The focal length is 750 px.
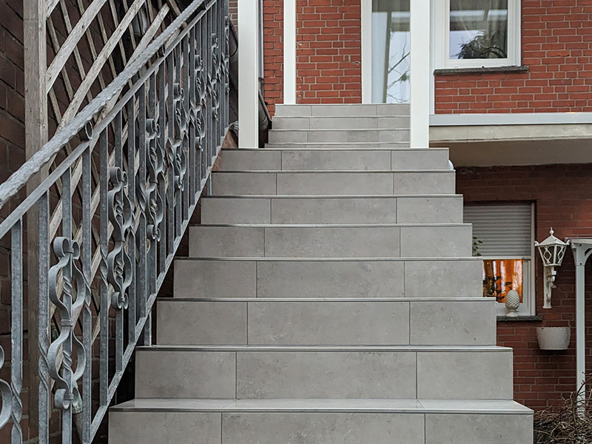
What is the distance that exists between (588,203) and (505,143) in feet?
4.77

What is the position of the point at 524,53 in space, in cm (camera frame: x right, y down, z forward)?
(205, -151, 675)

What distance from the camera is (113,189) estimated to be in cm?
214

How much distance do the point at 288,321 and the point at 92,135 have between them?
1240 millimetres

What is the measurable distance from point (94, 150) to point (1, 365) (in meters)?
1.50

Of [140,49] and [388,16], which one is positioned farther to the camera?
[388,16]

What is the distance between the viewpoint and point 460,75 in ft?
22.3

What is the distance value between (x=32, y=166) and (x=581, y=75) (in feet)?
19.9

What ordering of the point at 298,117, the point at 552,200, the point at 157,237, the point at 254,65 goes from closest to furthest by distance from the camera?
the point at 157,237, the point at 254,65, the point at 298,117, the point at 552,200

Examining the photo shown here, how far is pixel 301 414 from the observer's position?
2.40 m

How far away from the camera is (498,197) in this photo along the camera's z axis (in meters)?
7.02

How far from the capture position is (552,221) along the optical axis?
6967mm

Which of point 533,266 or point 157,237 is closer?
point 157,237

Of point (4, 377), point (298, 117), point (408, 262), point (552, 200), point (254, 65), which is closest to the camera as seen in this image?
point (4, 377)

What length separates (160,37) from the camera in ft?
8.35

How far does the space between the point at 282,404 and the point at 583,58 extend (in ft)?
17.4

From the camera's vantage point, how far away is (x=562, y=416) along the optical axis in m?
4.66

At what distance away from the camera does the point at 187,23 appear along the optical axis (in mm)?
3665

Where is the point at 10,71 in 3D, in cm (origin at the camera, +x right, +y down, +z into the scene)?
(-76, -40, 199)

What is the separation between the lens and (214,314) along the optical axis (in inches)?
114

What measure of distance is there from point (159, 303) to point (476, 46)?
5.03 m

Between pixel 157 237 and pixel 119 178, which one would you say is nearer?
pixel 119 178

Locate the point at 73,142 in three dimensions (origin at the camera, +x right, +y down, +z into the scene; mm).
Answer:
(-726, -260, 2441)
